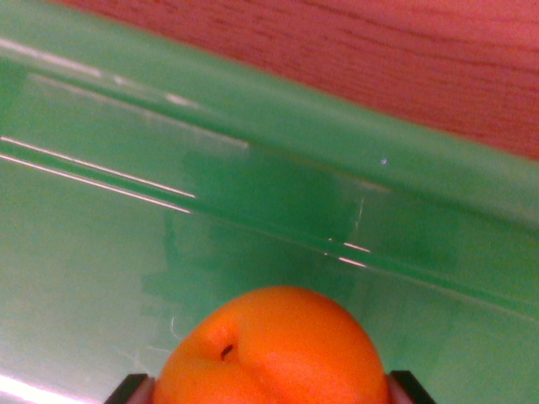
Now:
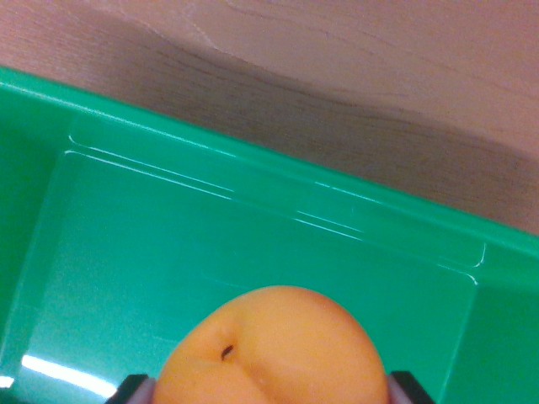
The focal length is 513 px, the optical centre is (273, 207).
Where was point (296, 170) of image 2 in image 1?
[407, 157]
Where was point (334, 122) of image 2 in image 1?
[414, 73]
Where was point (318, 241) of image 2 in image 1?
[384, 300]
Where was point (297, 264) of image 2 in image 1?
hidden
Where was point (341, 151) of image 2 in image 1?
[426, 128]
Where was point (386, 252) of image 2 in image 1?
[512, 319]
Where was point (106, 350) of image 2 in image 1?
out of view
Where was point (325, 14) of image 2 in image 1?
out of view
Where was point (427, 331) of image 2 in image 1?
out of view
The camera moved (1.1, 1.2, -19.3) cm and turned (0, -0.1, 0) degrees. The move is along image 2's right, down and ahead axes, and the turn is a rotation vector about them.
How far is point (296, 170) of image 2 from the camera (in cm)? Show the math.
Same point in image 1: (407, 157)
Lens distortion: small
Without the rotation = (407, 157) rotated by (0, 0.1, 0) degrees = (408, 157)
Parallax in x = 408 - 296 = 112 px
Pixels from centre = 408 - 273 = 135 px
Depth = (focal length · move right - pixels from centre · move ahead) / parallax = (513 · 1.1 - 135 · (-19.3)) / 112 = (564.3 - (-2605.5)) / 112 = 3169.8 / 112 = 28.3 cm
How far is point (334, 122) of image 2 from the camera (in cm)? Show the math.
Same point in image 1: (414, 73)
Lens distortion: small
Without the rotation = (414, 73) rotated by (0, 0.1, 0) degrees = (415, 73)
Parallax in x = 415 - 334 = 81 px
Pixels from centre = 415 - 273 = 142 px
Depth = (focal length · move right - pixels from centre · move ahead) / parallax = (513 · 1.1 - 142 · (-19.3)) / 81 = (564.3 - (-2740.6)) / 81 = 3304.9 / 81 = 40.8 cm
